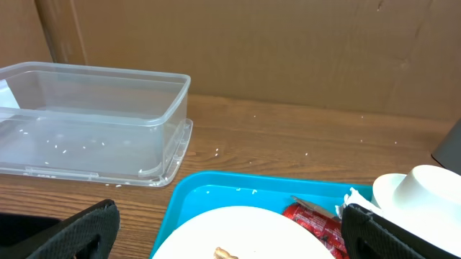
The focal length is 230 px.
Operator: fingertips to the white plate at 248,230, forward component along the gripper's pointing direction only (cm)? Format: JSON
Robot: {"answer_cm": 11.4}
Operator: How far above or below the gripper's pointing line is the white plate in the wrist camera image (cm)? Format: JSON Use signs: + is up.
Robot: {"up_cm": -14.4}
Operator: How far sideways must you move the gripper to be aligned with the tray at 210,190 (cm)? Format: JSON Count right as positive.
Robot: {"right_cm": -2.8}
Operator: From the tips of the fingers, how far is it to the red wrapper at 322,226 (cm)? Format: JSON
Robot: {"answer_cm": 22.2}
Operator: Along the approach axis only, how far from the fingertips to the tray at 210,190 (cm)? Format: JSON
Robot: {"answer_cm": 18.7}
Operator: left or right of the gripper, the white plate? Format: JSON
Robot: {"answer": "right"}
